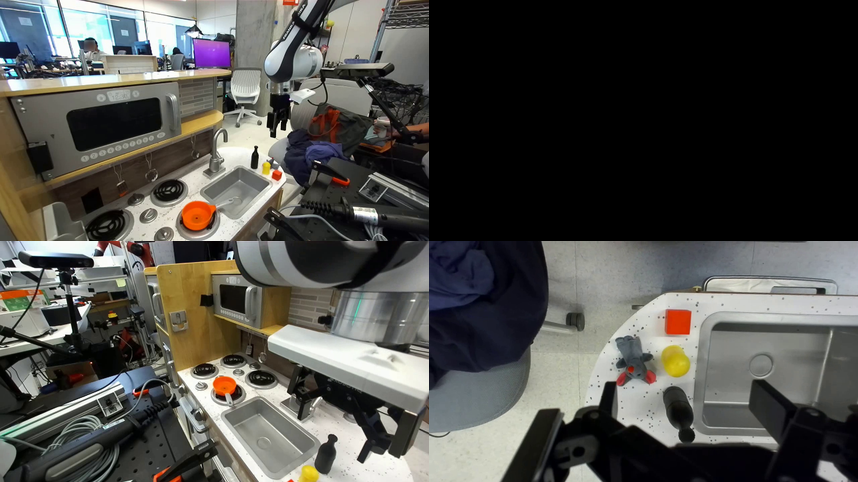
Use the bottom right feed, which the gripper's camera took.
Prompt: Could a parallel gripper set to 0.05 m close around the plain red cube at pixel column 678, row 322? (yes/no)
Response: Yes

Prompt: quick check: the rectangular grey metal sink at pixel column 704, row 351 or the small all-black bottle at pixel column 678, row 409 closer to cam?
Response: The small all-black bottle

